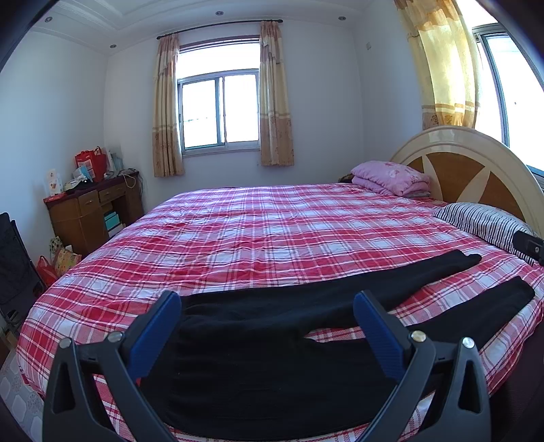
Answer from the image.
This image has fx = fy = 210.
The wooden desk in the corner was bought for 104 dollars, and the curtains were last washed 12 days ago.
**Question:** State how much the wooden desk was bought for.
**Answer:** The wooden desk was bought for 104 dollars.

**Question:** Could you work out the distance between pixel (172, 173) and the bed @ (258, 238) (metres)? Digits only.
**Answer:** 2.0

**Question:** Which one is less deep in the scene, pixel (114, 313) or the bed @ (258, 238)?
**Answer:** pixel (114, 313)

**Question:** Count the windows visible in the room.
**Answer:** Two

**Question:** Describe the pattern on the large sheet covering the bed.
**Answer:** Red and white plaid

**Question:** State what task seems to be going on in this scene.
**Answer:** The gripper seems to be handling a dark garment laid out on the bed.

